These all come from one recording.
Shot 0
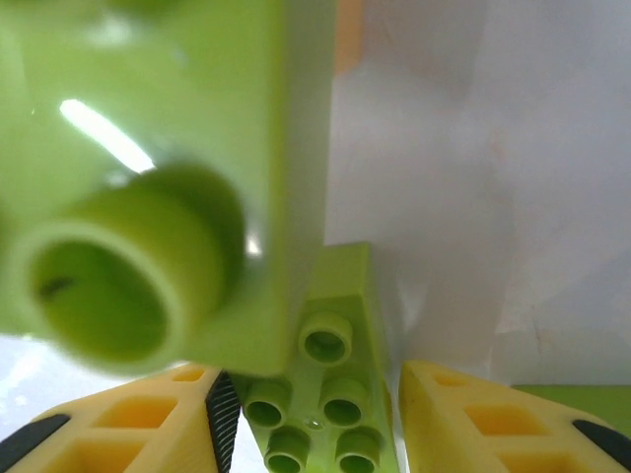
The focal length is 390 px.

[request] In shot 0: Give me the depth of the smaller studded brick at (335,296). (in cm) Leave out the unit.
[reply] 6.8
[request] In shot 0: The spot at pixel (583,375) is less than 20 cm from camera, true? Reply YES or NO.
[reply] YES
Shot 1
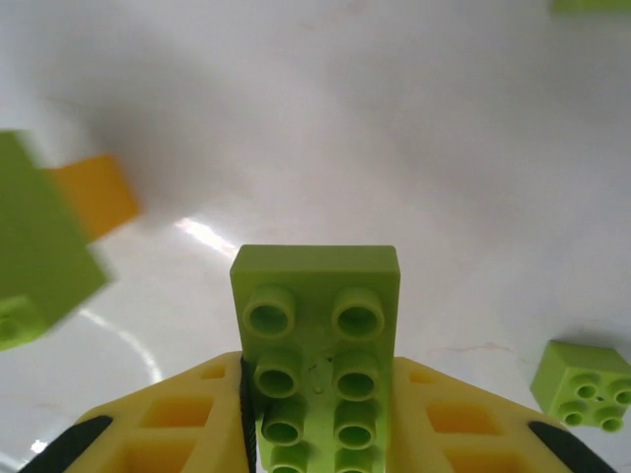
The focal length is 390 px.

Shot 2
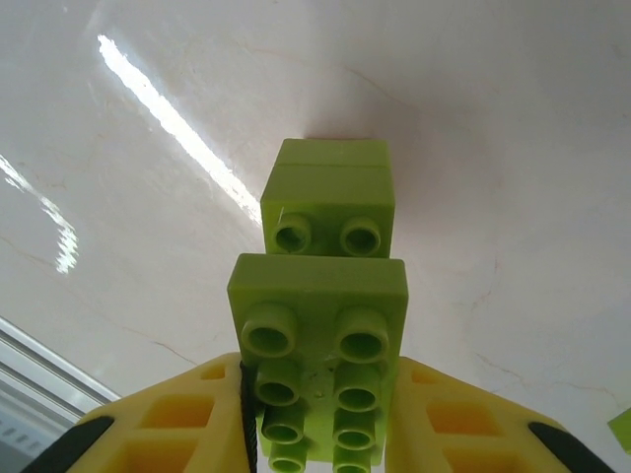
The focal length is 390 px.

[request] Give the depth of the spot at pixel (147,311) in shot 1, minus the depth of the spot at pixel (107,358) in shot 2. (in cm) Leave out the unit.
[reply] -4.1
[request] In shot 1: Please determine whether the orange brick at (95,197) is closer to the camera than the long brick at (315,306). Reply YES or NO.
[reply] NO
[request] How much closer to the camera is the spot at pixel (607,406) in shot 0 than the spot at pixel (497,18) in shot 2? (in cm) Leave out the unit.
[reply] 4.9
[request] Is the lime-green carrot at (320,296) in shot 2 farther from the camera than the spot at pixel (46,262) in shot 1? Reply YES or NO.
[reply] NO
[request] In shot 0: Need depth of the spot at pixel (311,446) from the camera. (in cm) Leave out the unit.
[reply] 8.8
